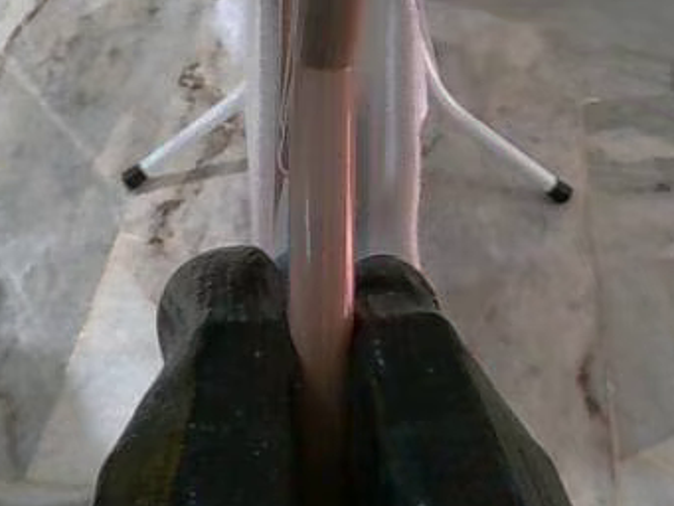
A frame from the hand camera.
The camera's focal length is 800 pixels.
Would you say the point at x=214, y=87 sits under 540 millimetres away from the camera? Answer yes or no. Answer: no
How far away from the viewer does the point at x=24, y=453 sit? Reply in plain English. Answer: Maybe 883 millimetres.
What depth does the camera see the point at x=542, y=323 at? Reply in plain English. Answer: 1037 millimetres.
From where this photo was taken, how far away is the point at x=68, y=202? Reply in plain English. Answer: Approximately 1106 millimetres.
